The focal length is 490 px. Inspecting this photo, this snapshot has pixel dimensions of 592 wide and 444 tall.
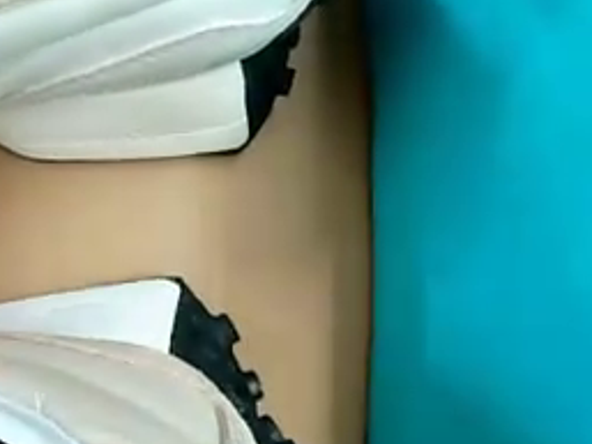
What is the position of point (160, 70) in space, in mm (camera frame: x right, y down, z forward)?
(-30, -35, 104)

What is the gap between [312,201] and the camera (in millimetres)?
168

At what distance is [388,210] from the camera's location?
16.3 cm

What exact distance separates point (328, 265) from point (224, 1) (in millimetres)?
103

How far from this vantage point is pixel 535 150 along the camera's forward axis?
0.097m

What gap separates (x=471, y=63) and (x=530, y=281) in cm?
5.9

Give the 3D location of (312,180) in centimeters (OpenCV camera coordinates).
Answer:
(0.6, -1.4, 16.9)

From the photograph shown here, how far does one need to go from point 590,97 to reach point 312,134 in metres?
0.103

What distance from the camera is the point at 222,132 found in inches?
5.77

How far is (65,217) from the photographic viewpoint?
0.143m

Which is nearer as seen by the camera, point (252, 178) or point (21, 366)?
point (21, 366)

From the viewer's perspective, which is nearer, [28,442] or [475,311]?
[28,442]

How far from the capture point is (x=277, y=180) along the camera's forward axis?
6.51 inches

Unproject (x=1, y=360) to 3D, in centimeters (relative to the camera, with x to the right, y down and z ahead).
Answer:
(-4.9, 2.1, 6.7)

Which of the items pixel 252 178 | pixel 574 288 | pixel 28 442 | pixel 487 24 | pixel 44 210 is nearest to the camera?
pixel 28 442

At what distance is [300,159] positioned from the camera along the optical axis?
0.552 feet

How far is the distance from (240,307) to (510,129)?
10.0 cm

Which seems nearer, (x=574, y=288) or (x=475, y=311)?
(x=574, y=288)

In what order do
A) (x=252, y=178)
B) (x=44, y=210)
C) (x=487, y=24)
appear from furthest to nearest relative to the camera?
(x=252, y=178) → (x=44, y=210) → (x=487, y=24)

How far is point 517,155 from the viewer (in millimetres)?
103

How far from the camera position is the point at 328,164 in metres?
0.171

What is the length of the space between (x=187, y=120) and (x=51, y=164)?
1.93 inches

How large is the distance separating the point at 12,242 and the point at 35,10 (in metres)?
0.089
